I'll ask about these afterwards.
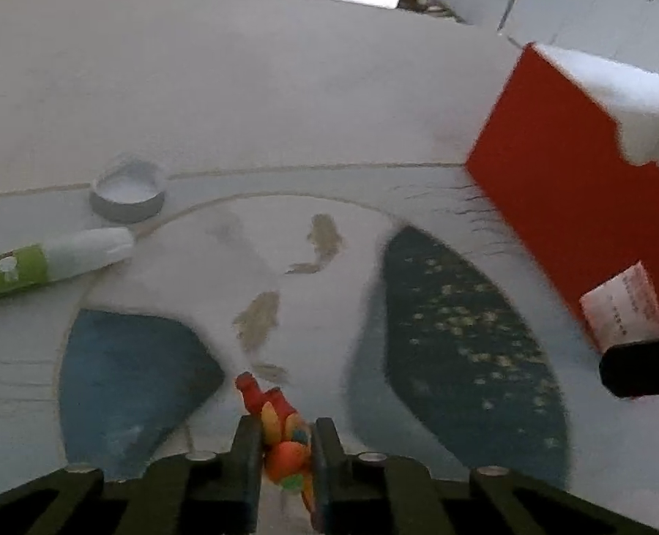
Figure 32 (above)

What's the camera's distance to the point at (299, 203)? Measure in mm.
297 millimeters
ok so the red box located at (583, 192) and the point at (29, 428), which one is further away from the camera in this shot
the red box located at (583, 192)
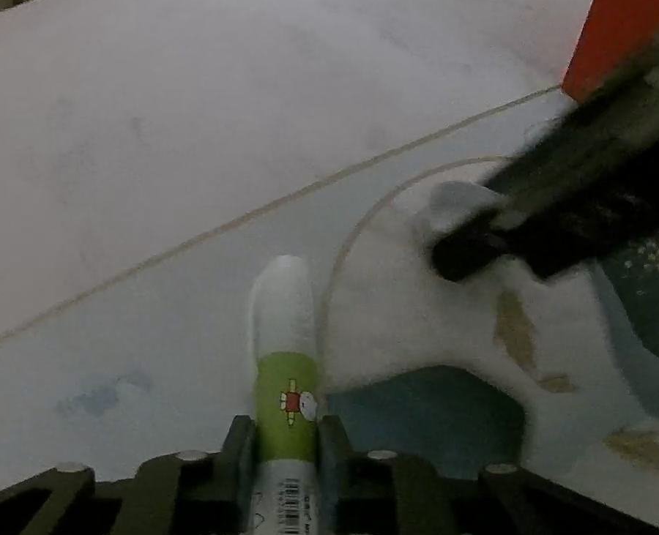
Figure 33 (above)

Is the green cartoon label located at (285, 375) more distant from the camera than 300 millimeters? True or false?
false
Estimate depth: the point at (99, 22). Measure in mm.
318 millimeters
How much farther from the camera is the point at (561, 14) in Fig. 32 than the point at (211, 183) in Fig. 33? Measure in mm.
1772 millimeters
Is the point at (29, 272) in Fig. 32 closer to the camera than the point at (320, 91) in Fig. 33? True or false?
true
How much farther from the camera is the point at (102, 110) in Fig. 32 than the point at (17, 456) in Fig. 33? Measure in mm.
164 millimeters
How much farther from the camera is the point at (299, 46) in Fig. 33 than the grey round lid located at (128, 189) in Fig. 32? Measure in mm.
46 millimeters
